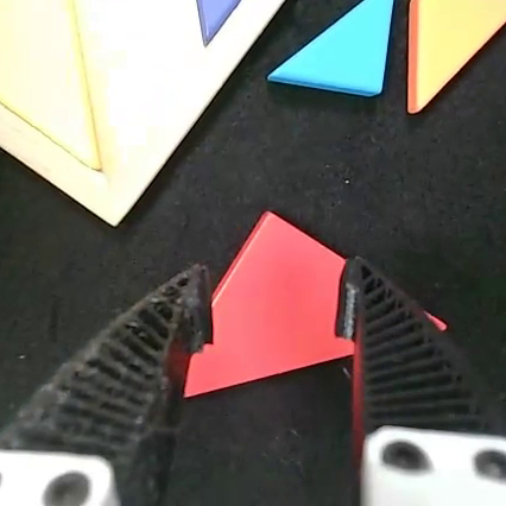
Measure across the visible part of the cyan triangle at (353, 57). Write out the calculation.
Physical size ≈ 2.5 cm
Edges: (329, 26), (380, 91)
Size in the image = √((380 - 329)² + (91 - 26)²) = 83 px
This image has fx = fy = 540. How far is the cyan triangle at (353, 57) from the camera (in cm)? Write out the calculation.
Distance from the camera = focal length · physical size / size in the image = 540 · 2.5 / 83 = 16.3 cm
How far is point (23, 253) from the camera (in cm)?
16.1
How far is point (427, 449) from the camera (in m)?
0.077
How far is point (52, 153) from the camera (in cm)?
15.9
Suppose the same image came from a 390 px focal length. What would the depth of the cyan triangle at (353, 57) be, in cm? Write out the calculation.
Distance from the camera = focal length · physical size / size in the image = 390 · 2.5 / 83 = 11.7 cm
